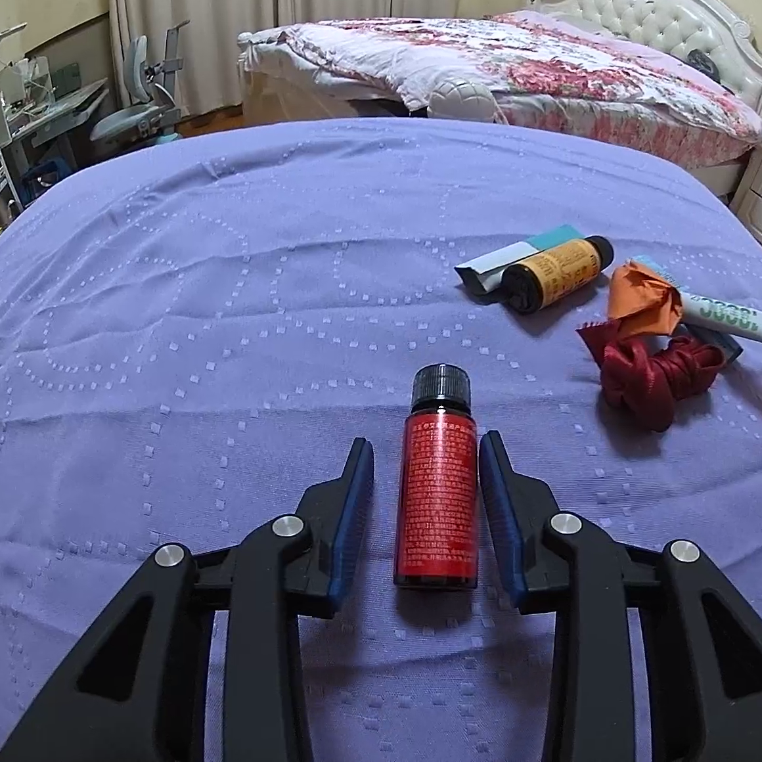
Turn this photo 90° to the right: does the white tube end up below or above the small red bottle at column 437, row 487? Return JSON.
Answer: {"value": "below"}
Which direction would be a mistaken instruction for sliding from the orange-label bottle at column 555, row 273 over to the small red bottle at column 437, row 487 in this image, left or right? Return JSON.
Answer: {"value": "right"}
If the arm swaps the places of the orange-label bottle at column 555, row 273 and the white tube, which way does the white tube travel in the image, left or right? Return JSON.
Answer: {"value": "left"}
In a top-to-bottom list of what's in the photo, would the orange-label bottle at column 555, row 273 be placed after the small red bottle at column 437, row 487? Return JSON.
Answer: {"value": "no"}
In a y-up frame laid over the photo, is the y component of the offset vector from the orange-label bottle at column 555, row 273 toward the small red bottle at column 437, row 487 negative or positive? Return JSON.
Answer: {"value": "negative"}
